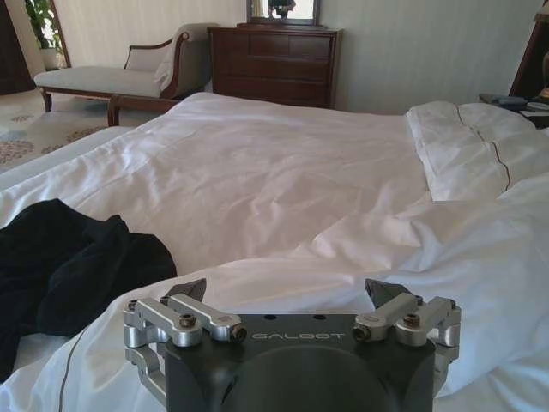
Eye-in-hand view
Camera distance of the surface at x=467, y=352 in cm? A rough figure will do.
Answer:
31
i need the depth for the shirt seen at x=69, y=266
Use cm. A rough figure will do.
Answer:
52
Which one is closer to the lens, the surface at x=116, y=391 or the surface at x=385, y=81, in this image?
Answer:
surface at x=116, y=391
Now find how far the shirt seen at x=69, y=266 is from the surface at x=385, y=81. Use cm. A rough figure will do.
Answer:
334
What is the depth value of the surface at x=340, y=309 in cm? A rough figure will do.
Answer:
30
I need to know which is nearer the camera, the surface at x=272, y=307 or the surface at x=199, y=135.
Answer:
surface at x=272, y=307
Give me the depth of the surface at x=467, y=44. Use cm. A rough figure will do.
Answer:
291
